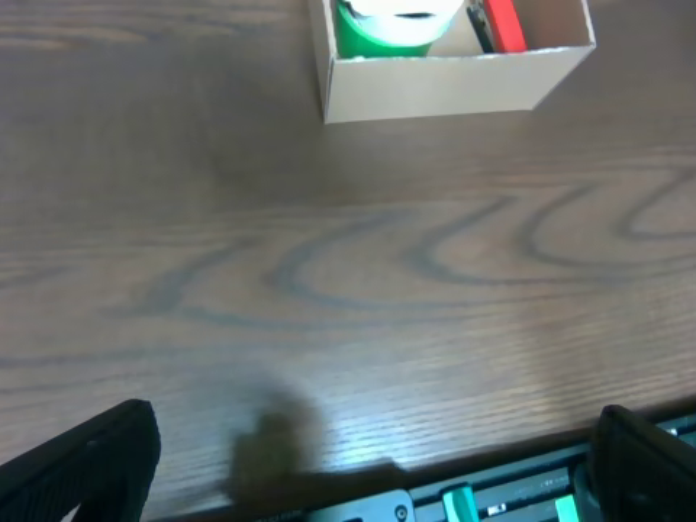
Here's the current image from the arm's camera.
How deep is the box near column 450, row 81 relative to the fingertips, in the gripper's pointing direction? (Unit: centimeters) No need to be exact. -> Approx. 30 centimetres
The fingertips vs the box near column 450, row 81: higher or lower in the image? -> Lower
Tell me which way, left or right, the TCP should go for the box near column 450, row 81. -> Right
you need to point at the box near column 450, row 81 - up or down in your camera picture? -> Up
